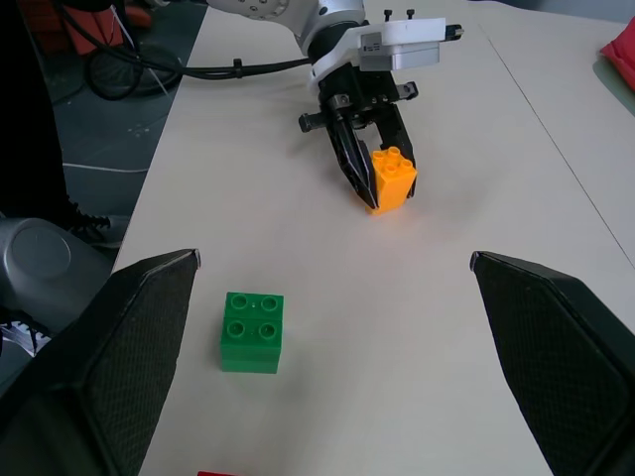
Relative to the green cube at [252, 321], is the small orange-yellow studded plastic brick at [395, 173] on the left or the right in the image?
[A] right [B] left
A
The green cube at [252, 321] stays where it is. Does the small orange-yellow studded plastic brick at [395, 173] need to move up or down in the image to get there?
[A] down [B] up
A
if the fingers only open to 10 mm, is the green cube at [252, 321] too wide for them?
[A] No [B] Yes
B
